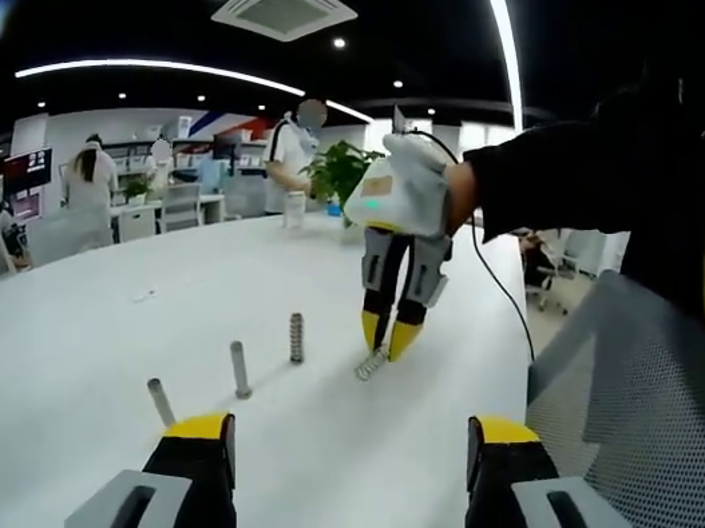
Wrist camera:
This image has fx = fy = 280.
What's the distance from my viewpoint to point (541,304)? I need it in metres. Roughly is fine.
Approximately 2.4 m.
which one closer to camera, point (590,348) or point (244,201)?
Point (590,348).
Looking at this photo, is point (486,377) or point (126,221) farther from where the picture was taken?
Point (126,221).
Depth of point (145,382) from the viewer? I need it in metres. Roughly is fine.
Approximately 0.2 m.
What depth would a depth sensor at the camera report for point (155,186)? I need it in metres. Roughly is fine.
Approximately 3.0 m.
